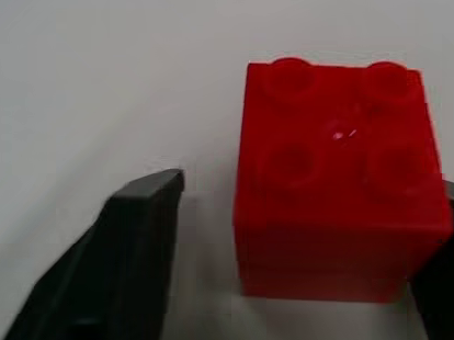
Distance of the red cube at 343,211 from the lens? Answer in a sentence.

The camera is separated from the red cube at 343,211 by 2.5 in.

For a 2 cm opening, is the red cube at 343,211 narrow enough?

no

